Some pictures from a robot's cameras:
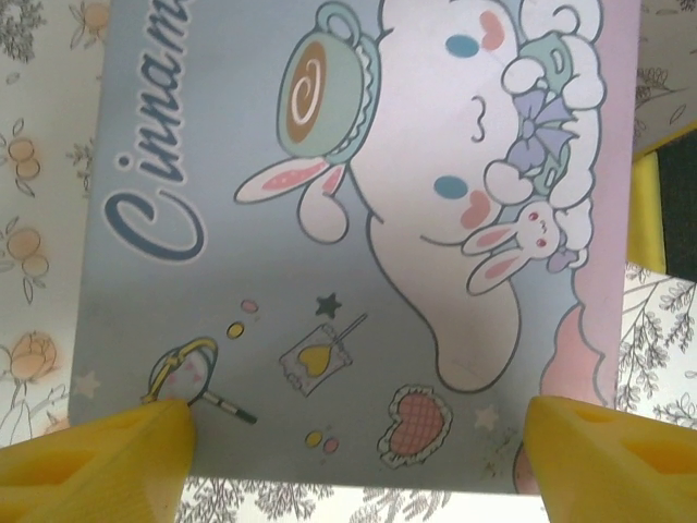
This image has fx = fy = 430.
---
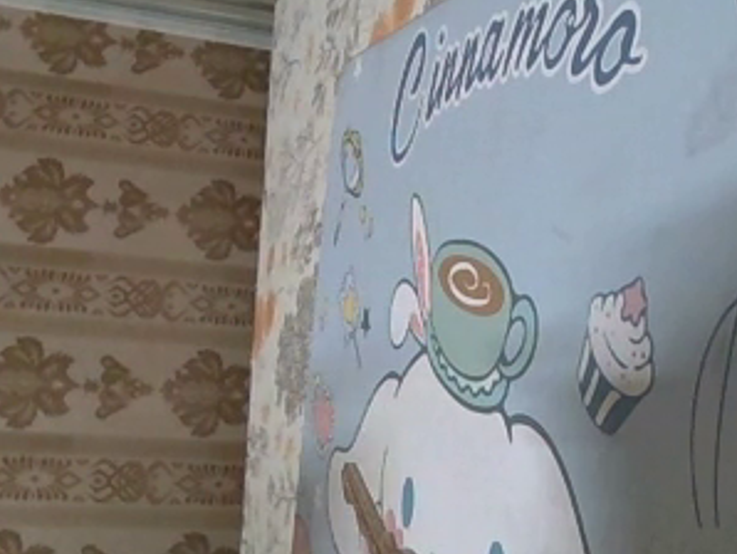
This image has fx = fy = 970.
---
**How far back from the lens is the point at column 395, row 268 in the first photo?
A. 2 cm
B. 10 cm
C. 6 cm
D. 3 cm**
B

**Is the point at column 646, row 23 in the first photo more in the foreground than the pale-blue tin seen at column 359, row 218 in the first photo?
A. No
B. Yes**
A

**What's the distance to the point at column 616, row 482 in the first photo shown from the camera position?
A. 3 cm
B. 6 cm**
B

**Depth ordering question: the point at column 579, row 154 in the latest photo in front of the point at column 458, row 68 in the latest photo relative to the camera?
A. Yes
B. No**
A

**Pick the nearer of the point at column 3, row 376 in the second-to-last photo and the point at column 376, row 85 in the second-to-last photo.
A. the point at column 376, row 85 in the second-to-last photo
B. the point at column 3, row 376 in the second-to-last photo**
A

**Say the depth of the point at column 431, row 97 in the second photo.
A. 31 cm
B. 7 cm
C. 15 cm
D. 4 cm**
C

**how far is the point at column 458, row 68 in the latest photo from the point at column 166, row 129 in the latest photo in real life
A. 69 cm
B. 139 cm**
A

